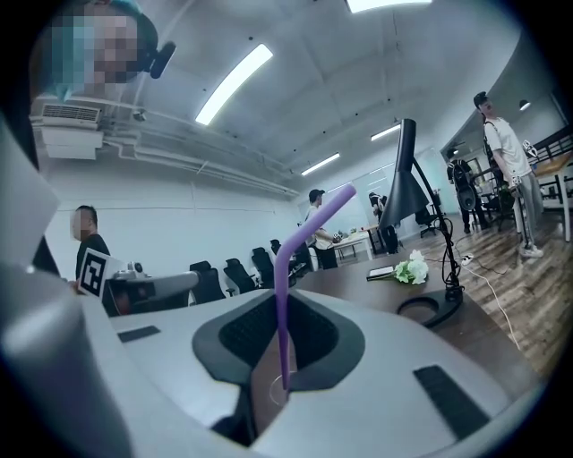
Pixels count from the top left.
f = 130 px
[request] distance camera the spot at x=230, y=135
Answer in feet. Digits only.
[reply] 8.7
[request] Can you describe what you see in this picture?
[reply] A gripper holds a bent purple straw over a dark table with a black lamp and a white flower, in a bright office-like room with several people and black chairs.
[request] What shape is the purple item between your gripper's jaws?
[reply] It is a long, thin tube with a bend near the top.
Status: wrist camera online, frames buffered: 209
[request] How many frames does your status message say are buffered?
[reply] 209 frames
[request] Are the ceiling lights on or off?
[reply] The ceiling lights are on.
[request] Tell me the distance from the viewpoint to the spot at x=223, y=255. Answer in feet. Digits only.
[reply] 8.2
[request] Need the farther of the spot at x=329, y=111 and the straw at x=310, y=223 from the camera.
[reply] spot at x=329, y=111
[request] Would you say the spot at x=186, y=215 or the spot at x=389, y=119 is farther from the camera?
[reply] spot at x=389, y=119
